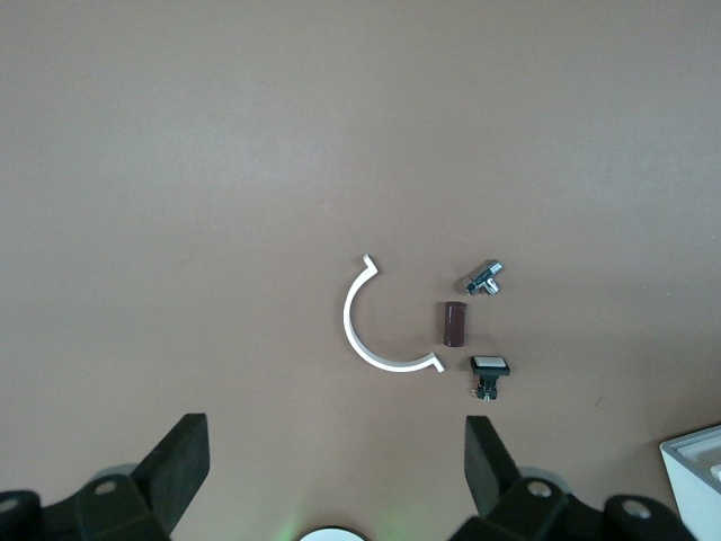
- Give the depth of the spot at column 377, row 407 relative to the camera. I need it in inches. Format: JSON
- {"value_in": 26}
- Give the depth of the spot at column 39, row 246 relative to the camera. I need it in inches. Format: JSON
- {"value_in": 25}
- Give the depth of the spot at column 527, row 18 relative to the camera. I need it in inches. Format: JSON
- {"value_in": 23}
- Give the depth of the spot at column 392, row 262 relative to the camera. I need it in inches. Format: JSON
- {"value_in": 25}
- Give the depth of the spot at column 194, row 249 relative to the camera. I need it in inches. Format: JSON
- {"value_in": 25}
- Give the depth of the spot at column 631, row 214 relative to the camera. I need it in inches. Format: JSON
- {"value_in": 24}
